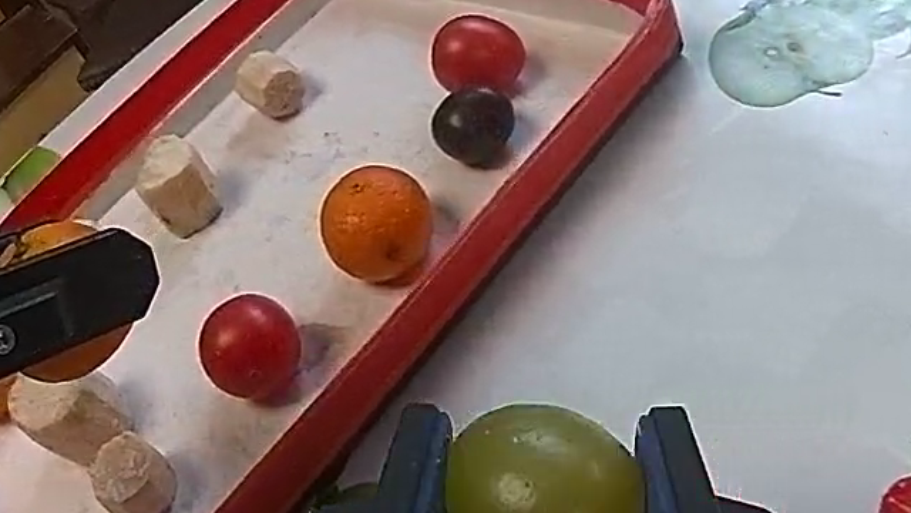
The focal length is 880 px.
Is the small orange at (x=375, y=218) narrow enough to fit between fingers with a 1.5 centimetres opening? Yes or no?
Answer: No.
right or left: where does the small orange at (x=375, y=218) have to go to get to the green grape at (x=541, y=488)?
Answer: right
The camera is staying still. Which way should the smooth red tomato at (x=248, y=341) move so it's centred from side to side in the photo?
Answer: right
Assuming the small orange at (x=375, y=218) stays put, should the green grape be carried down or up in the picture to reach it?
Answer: up
